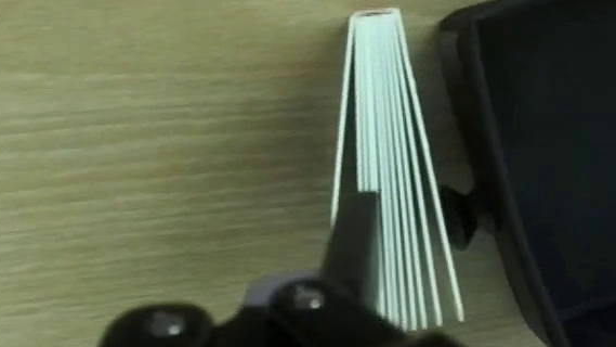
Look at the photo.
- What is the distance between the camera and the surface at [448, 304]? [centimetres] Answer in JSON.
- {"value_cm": 32.2}
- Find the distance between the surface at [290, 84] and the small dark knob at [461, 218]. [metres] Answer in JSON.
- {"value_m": 0.084}
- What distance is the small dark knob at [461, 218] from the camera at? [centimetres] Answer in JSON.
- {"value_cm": 30.7}
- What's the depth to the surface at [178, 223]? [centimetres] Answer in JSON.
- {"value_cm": 32.2}
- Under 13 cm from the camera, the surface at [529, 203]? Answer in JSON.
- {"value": false}
